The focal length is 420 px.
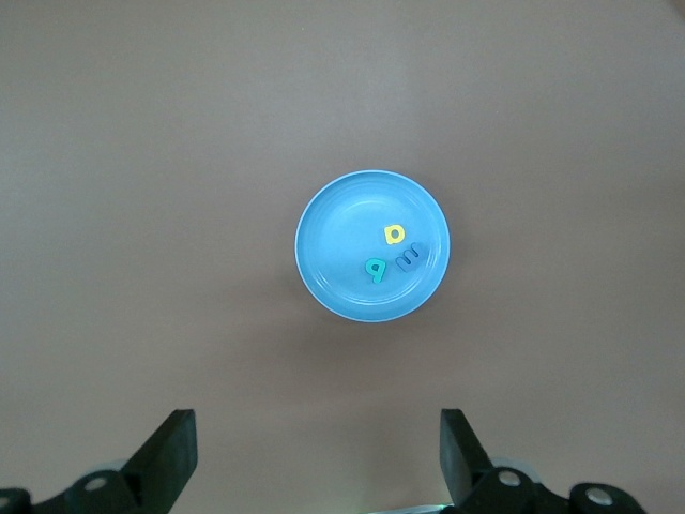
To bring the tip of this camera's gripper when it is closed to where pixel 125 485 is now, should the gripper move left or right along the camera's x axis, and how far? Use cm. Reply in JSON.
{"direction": "left", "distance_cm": 4.5}

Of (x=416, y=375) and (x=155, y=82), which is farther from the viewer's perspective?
(x=416, y=375)

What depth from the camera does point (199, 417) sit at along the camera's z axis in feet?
1.97

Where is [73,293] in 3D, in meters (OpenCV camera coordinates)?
(-0.374, 0.044, 0.564)

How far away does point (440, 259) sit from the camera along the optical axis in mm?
535

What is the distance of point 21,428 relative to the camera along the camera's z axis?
0.60m

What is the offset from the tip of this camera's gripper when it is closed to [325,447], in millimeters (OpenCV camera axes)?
(-19, 212, 447)

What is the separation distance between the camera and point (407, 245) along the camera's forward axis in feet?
1.78

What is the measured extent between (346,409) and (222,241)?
0.30m

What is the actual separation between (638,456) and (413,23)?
27.21 inches

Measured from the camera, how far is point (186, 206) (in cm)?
54.0

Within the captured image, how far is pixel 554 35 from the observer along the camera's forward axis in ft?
1.64

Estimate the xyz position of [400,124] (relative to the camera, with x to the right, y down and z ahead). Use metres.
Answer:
(0.069, -0.172, 0.520)

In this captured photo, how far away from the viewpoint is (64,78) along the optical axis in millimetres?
508

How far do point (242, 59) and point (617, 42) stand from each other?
0.46m

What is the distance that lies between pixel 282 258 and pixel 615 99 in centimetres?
46.9

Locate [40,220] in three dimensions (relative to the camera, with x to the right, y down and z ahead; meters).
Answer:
(-0.404, -0.055, 0.543)

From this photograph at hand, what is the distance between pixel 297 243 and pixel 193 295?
168 millimetres

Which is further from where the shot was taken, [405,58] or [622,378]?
[622,378]

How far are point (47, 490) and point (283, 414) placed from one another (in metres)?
0.38

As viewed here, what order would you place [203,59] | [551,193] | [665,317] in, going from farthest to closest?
[665,317], [551,193], [203,59]

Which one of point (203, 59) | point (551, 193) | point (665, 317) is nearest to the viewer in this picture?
point (203, 59)

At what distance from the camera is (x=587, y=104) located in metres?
0.52

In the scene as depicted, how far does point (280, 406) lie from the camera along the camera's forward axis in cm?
59.8

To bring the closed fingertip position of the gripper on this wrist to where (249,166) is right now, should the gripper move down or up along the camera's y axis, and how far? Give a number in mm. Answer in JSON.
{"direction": "up", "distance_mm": 184}

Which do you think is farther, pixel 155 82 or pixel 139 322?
pixel 139 322

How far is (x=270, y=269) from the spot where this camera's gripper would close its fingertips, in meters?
0.41
